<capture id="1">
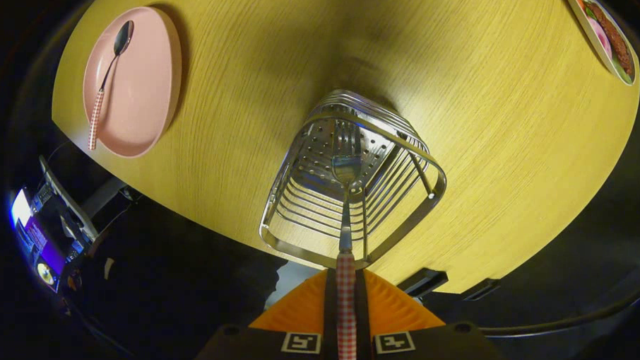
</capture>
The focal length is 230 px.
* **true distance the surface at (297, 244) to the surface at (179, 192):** 17.9 centimetres
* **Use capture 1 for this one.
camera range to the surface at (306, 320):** 8.4 centimetres
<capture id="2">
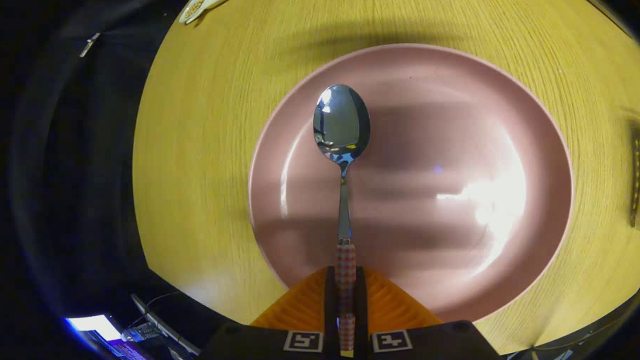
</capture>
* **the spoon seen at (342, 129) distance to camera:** 14.7 centimetres
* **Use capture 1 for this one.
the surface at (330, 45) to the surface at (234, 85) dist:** 9.2 centimetres
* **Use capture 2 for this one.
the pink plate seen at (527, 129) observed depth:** 9.6 centimetres
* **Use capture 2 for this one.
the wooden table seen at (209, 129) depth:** 22.5 centimetres
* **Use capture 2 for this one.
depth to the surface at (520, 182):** 10.5 centimetres
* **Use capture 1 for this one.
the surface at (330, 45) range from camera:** 15.2 centimetres
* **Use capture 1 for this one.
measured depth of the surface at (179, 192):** 27.4 centimetres
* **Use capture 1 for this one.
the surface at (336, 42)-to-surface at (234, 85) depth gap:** 3.2 centimetres
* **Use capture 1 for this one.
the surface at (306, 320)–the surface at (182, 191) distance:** 26.3 centimetres
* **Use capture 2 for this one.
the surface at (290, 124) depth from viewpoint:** 15.8 centimetres
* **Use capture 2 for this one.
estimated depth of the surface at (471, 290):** 11.7 centimetres
